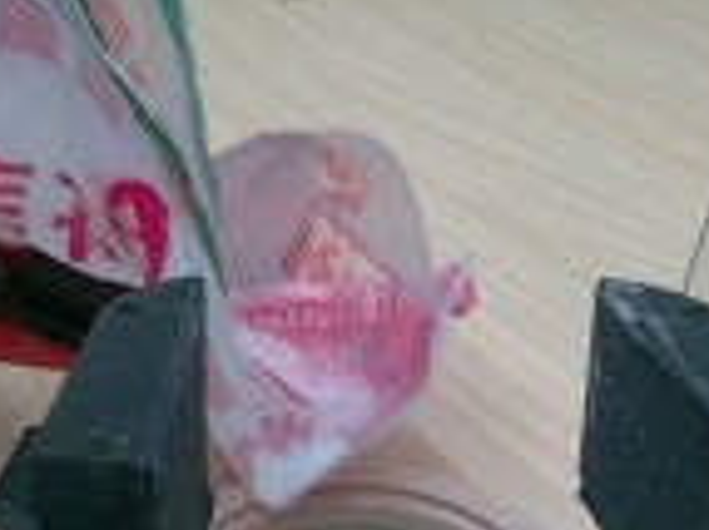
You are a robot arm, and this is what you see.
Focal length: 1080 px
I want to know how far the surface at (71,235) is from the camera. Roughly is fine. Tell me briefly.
I'd say 18cm.
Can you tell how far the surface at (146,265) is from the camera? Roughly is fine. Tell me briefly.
About 18cm.
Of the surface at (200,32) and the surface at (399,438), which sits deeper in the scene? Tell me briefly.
It would be the surface at (200,32).
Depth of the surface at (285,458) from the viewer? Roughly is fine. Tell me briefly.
Estimated at 18cm.
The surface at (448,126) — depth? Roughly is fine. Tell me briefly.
Depth: 46cm.
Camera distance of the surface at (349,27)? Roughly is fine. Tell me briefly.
Looks like 53cm.
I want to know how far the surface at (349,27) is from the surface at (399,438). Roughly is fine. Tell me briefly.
approx 28cm
